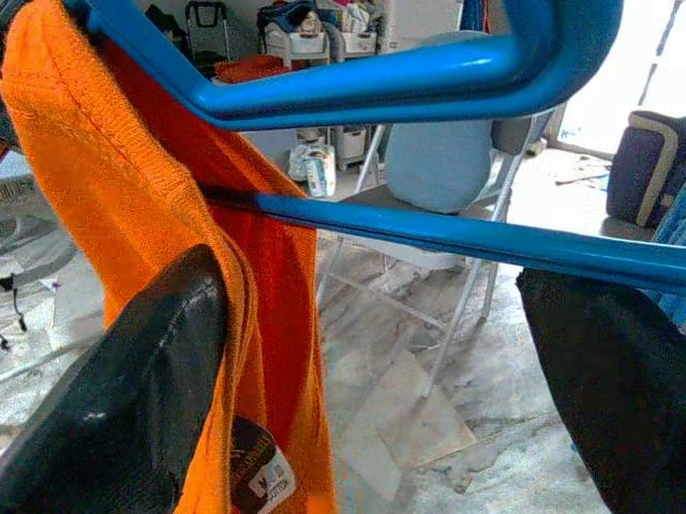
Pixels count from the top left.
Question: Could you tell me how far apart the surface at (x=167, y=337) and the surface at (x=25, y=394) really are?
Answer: 129.6 cm

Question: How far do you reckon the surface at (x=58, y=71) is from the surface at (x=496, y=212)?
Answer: 101.9 cm

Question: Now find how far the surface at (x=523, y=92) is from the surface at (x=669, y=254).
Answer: 3.5 cm

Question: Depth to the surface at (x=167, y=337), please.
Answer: 6.5 cm

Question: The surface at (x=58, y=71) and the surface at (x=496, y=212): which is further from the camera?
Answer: the surface at (x=496, y=212)

